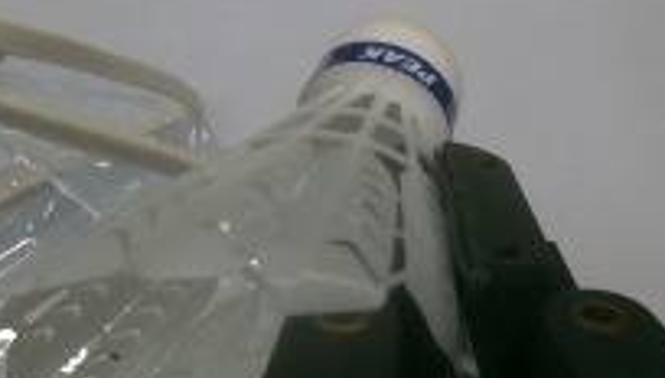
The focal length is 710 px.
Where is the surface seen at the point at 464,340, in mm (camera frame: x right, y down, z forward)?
(15, 18, 82)

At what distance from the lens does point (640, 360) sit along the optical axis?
6.5 centimetres

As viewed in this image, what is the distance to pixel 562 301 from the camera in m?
0.075

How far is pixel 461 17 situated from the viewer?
1.382ft

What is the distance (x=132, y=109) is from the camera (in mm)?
360

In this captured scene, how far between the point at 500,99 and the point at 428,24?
0.062m

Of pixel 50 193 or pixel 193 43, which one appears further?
pixel 193 43

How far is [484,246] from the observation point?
0.083 meters

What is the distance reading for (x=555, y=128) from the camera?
1.346ft

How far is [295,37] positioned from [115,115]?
0.107m

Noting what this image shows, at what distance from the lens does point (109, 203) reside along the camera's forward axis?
34.8 centimetres

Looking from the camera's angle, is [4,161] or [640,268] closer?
[4,161]

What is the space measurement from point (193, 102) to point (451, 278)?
0.291m

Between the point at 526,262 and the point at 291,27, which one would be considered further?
the point at 291,27

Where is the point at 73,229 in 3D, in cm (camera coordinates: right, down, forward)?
(-12.2, 1.9, 34.1)

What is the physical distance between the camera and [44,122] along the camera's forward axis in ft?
0.535

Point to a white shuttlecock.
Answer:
(324, 200)
